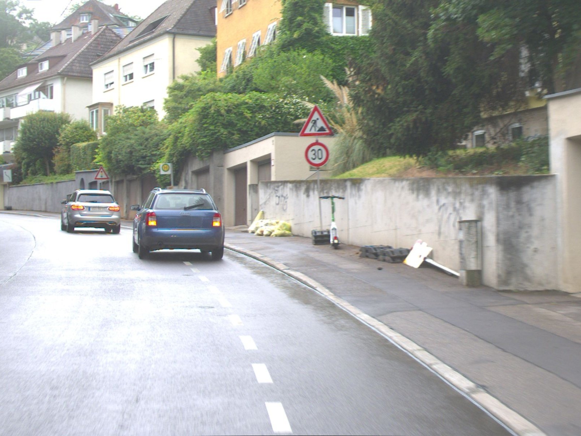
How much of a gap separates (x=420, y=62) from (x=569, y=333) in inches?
480

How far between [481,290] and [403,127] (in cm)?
687

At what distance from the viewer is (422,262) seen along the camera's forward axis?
21462 mm

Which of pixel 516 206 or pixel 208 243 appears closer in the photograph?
pixel 516 206

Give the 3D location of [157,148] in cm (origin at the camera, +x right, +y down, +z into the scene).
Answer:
(-608, -316, 5692)

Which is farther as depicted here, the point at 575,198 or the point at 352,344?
the point at 575,198

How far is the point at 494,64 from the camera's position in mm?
23141

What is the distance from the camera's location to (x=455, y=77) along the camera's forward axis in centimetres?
2416

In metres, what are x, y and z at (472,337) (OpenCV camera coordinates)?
(1.86, 1.21, 12.71)

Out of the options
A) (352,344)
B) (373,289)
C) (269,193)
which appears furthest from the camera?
(269,193)

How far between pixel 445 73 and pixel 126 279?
7659 mm

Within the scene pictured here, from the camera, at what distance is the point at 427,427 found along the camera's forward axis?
805cm

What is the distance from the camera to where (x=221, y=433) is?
25.5 feet

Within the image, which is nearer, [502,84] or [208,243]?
[502,84]

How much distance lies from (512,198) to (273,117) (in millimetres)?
30496

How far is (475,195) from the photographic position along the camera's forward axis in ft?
62.5

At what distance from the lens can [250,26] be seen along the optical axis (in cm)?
6305

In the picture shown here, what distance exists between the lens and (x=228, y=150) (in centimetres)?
4734

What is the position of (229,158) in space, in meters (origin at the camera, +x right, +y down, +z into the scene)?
(-2.32, -2.26, 47.31)

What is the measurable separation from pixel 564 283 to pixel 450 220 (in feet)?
12.0

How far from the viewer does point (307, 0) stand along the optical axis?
52783mm

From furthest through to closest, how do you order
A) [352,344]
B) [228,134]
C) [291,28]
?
[291,28] → [228,134] → [352,344]

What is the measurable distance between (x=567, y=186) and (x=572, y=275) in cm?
122
